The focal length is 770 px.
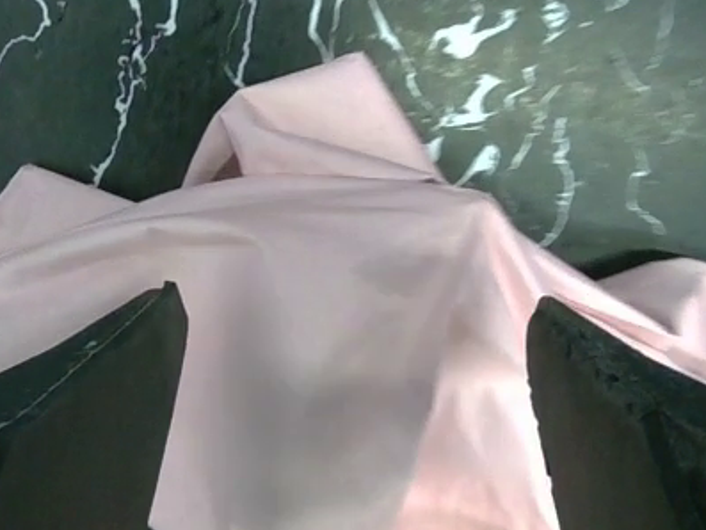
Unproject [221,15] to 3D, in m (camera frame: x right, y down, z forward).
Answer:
(-0.036, -0.068, 0.205)

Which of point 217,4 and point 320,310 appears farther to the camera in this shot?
point 217,4

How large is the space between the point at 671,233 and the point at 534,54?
0.07 meters

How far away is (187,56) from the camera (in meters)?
0.21

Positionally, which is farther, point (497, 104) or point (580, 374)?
point (497, 104)

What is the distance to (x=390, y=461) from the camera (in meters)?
0.16

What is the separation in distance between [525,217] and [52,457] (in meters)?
0.16

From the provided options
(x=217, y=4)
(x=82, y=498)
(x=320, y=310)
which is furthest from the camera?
(x=217, y=4)

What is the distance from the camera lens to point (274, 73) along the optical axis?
209mm

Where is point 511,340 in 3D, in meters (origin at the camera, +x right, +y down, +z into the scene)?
(0.036, 0.017, 0.176)

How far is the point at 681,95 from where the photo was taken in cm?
21.4

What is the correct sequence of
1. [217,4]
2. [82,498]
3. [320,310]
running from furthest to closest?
[217,4] > [320,310] > [82,498]

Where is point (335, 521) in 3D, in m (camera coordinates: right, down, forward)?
(-0.004, 0.053, 0.164)

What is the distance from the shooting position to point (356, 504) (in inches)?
6.44

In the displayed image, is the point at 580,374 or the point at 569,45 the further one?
the point at 569,45

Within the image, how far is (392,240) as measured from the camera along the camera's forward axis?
163 mm

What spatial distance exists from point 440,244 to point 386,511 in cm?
5.7

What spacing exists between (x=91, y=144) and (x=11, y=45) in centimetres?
3.4

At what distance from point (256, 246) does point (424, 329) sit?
0.04 metres

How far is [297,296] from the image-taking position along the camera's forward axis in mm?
162

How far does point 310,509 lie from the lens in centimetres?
16.5

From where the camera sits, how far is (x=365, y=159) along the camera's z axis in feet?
0.62

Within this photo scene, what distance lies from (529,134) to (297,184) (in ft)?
0.26
